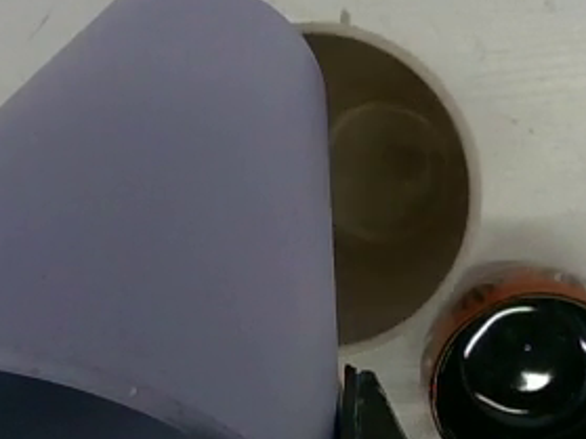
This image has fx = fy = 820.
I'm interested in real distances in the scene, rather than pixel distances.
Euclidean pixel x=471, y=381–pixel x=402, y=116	111 mm.
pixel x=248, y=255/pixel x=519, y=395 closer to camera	Pixel x=248, y=255.
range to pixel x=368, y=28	336 mm.
